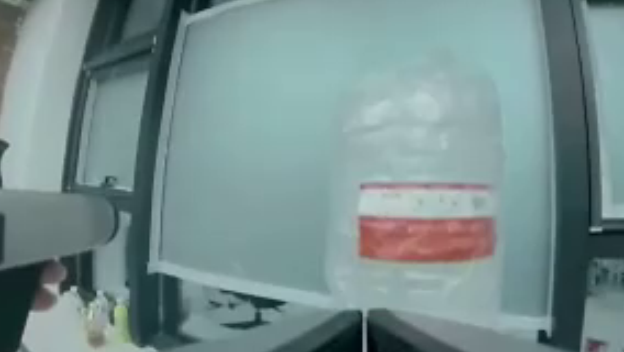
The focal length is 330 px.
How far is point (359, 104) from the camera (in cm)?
43.9
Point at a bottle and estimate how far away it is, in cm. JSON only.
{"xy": [422, 179], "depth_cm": 39.6}
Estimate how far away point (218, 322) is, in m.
1.27
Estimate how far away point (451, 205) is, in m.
0.39
